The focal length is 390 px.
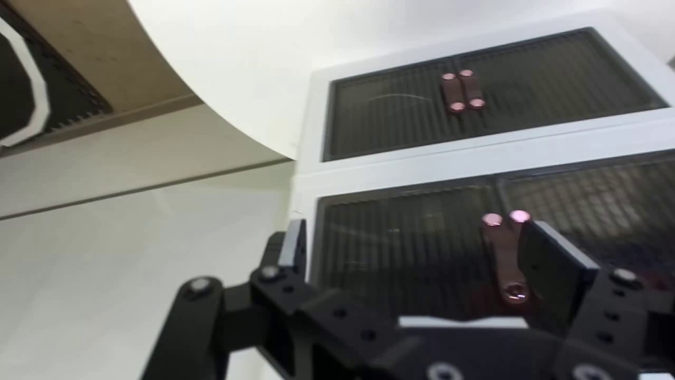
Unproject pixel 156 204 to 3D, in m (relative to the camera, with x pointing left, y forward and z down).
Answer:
(0.585, 1.241, 0.043)

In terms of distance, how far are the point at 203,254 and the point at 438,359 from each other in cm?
101.7

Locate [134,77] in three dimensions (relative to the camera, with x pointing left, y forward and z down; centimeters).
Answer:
(92.5, 175.1, -51.5)

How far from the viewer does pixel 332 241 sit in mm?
429

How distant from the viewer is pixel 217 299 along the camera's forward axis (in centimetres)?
10.1

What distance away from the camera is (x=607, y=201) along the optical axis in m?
0.372

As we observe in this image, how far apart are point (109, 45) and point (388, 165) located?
167.4 cm

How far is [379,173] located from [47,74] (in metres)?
1.913

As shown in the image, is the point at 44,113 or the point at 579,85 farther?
the point at 44,113

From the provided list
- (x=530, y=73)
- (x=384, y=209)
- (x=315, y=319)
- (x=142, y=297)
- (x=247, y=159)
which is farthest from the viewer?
(x=247, y=159)

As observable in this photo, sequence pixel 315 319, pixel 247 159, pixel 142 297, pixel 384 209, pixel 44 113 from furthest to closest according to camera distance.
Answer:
pixel 44 113
pixel 247 159
pixel 142 297
pixel 384 209
pixel 315 319

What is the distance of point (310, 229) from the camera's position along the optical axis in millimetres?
446

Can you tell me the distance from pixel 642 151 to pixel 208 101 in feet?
2.275

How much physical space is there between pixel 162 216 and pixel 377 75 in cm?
86.2

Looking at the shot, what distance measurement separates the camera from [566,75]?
1.669 feet

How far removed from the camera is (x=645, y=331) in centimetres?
8.9

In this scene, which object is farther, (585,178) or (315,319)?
(585,178)

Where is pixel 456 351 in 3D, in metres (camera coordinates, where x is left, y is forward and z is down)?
(-0.026, 0.087, 0.036)

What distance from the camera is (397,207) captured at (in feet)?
1.430

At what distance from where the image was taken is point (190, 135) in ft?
4.926

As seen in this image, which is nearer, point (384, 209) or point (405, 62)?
point (384, 209)

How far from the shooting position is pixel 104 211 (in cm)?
131.9

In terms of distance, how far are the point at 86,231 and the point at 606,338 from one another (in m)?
1.490
